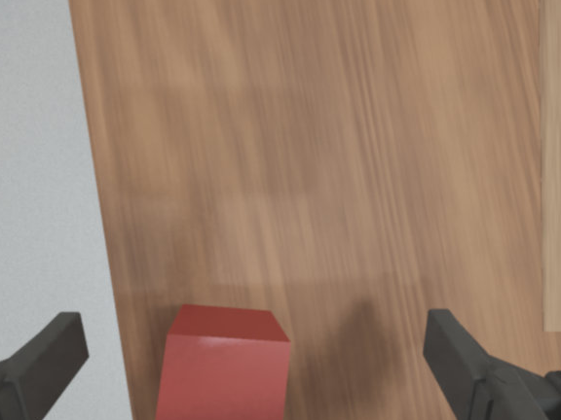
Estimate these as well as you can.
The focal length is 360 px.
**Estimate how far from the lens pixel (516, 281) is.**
The camera is 152 mm from pixel (516, 281).

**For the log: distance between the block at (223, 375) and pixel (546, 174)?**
Looks like 157 mm.

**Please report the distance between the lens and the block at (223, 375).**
Somewhere near 92 mm.

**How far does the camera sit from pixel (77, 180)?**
1013 mm from the camera.

